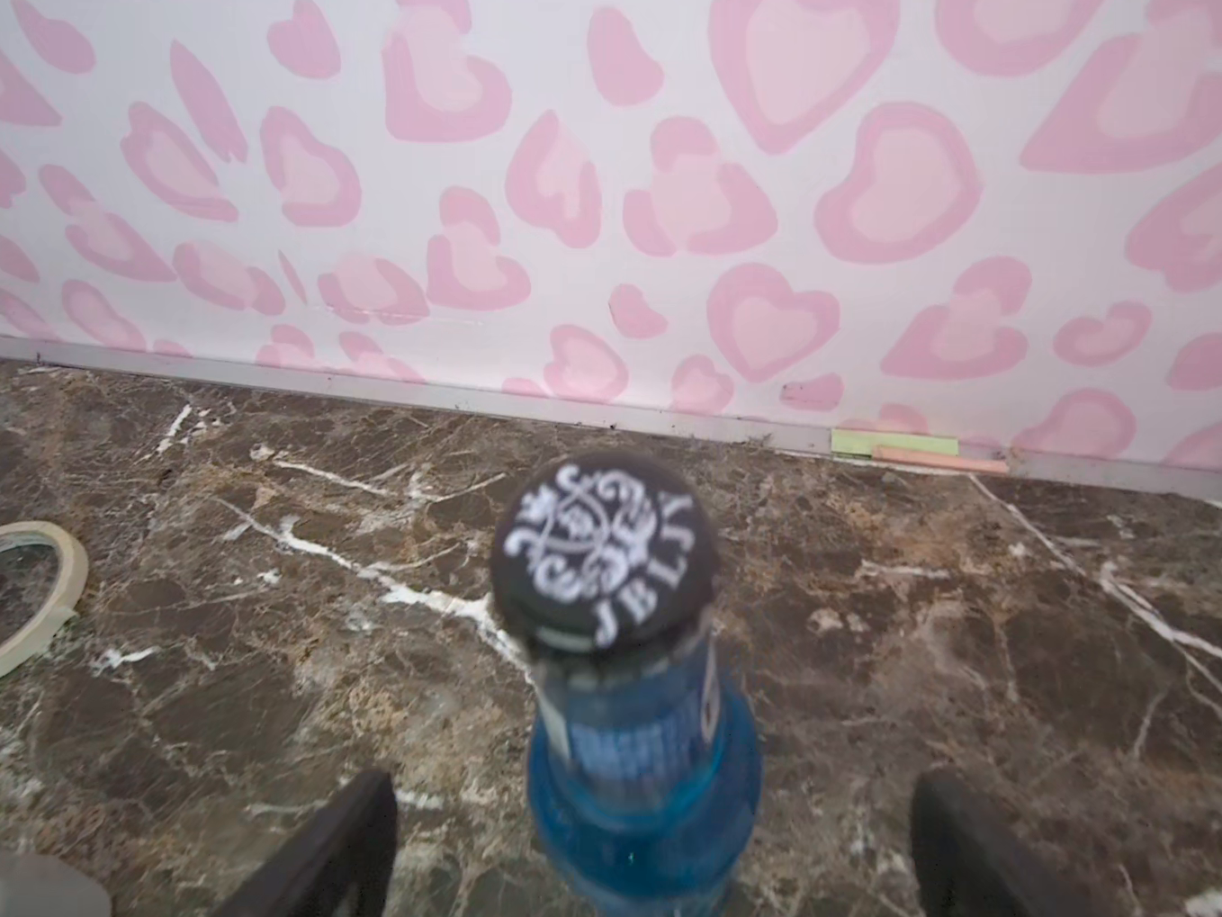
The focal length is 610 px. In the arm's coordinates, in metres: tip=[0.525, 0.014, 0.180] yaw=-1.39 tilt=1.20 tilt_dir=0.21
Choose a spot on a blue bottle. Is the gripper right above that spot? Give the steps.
Blue bottle: at (644, 754)
Going straight down, the gripper lands at: (650, 803)
Gap right in the image ≈ -0.001 m
Gap up in the image ≈ 0.002 m
Image right, in the arm's axes = (cos(yaw), sin(yaw)) = (cos(-1.39), sin(-1.39)) = (0.180, -0.984)
Image up, in the arm's axes = (-sin(yaw), cos(yaw)) = (0.984, 0.180)
Move = gap right × image right + gap up × image up = -0.001 × (0.180, -0.984) + 0.002 × (0.984, 0.180) = (0.002, 0.001) m
New position = tip + move = (0.525, 0.014) + (0.002, 0.001) = (0.527, 0.015) m
Length of the move = √(0.002² + 0.001²) = 0.002 m
Lined up (within 0.02 m)? 0.002 < 0.02, so yes
